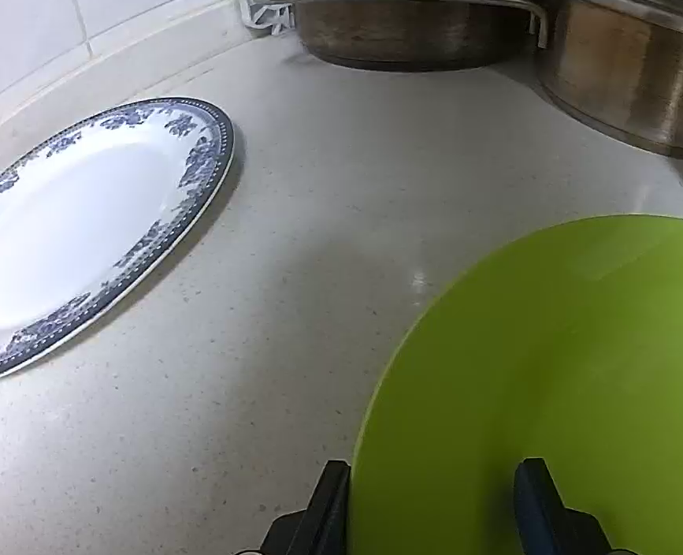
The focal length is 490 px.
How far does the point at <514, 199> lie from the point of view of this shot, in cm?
19.4 centimeters
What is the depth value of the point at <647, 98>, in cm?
19.6 centimeters
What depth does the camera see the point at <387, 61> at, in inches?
11.5 inches
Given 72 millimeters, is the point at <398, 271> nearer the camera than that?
No
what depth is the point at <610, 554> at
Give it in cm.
6.3 centimeters
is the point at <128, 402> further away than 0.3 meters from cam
No
